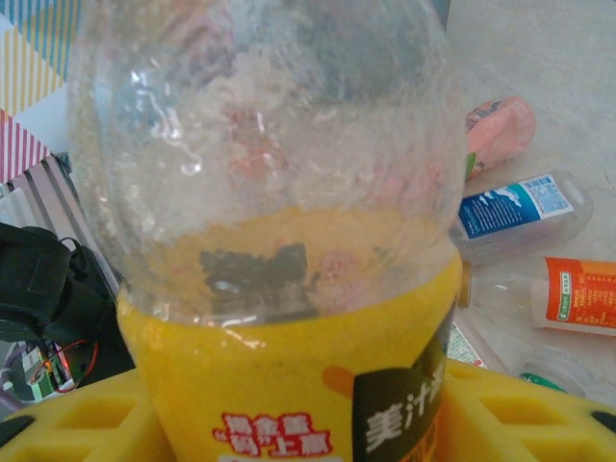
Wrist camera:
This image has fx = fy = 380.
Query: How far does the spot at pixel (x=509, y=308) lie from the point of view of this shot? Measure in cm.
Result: ~30.6 cm
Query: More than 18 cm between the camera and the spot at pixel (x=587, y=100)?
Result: yep
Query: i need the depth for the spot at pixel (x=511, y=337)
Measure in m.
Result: ~0.322 m
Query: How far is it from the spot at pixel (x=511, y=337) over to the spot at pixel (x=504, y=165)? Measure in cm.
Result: ~18.7 cm
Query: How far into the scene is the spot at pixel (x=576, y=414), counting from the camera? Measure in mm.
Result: ~62 mm
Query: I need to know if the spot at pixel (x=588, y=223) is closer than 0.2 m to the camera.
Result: nope
